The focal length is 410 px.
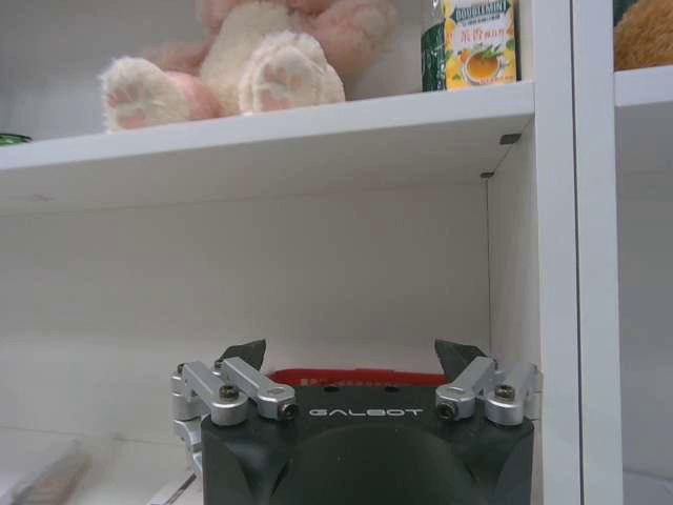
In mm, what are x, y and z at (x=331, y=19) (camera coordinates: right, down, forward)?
(1, -212, 367)

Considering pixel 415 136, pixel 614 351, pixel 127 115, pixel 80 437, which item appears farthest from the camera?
pixel 80 437

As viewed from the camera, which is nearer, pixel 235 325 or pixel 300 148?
pixel 300 148

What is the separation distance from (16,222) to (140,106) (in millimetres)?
465

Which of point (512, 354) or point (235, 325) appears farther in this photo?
point (235, 325)

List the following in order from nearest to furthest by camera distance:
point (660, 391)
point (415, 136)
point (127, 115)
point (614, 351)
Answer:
point (614, 351), point (415, 136), point (127, 115), point (660, 391)

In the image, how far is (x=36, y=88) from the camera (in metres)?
0.60

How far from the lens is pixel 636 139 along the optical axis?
0.28 m

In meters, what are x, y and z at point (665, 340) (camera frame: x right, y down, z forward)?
(0.337, 0.085, 0.411)

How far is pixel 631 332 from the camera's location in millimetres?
419

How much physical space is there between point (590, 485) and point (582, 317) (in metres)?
0.09

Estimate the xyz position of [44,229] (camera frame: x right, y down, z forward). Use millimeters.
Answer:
(-425, -39, 606)

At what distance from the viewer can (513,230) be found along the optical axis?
0.30m

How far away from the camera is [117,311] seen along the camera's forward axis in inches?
22.66

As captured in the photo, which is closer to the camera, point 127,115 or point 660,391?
point 127,115

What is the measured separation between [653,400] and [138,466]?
58.5cm

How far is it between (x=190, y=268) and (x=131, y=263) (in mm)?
93

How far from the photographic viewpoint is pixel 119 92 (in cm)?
30.4

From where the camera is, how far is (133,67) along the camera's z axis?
0.30m

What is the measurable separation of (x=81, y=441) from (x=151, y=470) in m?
0.16

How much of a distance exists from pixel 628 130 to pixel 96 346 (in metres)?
0.65

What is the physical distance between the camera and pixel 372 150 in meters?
0.29

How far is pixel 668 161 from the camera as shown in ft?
1.17
